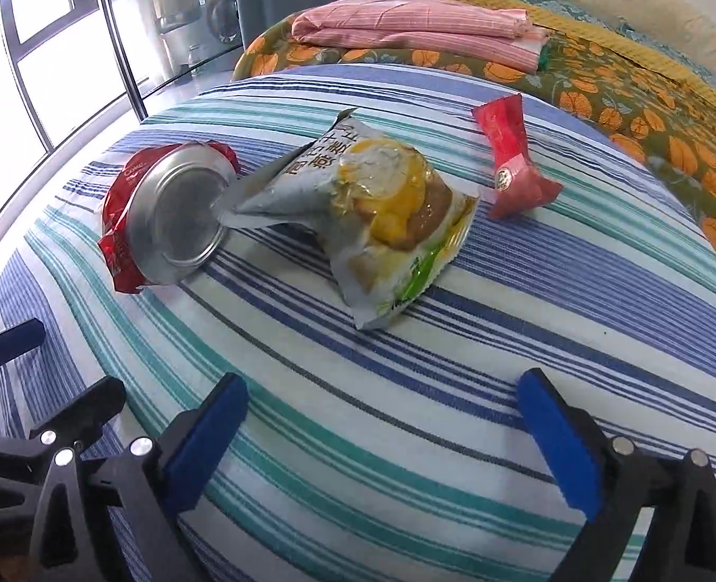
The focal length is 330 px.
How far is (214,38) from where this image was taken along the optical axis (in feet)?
5.402

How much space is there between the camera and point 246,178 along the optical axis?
122 millimetres

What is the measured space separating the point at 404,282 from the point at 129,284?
0.120 metres

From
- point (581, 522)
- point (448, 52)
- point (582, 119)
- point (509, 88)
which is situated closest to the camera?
point (581, 522)

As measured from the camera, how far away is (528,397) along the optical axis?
0.315 feet

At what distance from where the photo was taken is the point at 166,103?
5.390ft

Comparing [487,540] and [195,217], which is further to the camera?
[195,217]

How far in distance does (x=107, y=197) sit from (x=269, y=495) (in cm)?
15.5

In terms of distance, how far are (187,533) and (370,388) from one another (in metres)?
0.093

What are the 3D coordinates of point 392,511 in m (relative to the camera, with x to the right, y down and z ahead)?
(0.010, 0.071, 0.087)

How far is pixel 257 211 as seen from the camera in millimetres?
122

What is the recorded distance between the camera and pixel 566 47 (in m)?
0.387

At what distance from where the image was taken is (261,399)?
11.3cm

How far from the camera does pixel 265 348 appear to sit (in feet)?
0.408

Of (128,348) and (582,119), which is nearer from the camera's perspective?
(128,348)

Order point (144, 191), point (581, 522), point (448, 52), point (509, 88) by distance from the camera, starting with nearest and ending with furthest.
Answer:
point (581, 522) < point (144, 191) < point (509, 88) < point (448, 52)

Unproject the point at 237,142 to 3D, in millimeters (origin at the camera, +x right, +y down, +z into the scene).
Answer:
(-96, -115, 224)

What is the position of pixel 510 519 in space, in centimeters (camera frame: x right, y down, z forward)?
(4.9, 7.7, 8.0)

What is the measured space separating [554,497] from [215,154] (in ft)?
0.635

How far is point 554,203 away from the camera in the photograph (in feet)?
0.533

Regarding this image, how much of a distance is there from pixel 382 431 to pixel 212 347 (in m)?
0.077

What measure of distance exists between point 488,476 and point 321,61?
0.458 meters

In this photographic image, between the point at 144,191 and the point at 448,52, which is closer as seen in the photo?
the point at 144,191
